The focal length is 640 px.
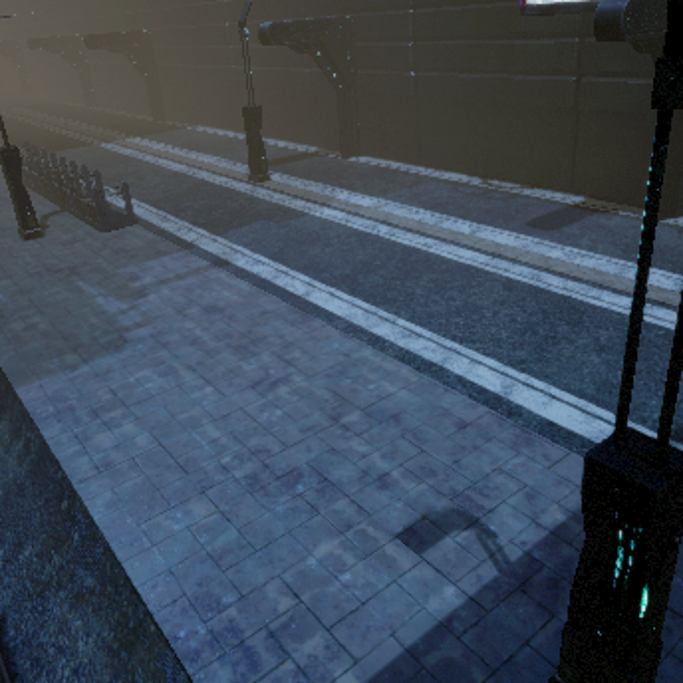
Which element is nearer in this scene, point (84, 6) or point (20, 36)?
point (84, 6)

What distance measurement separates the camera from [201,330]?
460 inches

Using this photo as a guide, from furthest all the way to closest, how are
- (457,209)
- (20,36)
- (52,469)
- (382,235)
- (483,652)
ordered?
(20,36)
(457,209)
(382,235)
(52,469)
(483,652)

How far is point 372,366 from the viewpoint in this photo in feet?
33.3

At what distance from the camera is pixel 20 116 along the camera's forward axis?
1733 inches

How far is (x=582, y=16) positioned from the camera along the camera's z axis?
15.6m

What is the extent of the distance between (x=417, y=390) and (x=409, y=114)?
48.7ft

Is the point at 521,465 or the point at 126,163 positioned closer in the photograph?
the point at 521,465

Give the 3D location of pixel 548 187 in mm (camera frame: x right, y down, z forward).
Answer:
(6024, -4550, 18418)

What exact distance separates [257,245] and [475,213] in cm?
584

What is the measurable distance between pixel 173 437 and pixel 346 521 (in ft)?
9.63

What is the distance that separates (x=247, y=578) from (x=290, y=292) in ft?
23.6

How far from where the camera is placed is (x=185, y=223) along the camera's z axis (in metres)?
17.8

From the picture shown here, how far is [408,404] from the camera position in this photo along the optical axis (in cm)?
916

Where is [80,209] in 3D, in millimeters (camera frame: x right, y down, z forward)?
(-7814, -3995, 18593)

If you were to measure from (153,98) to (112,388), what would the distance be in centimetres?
3078

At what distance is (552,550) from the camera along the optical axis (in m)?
6.68

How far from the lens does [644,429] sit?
27.3ft

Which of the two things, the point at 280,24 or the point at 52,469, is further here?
the point at 280,24

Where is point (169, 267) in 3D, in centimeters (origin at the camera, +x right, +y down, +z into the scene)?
(-405, -180, 1475)

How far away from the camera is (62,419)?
30.8ft

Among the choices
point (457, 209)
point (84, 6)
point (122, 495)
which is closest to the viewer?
point (122, 495)

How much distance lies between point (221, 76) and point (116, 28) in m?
13.2
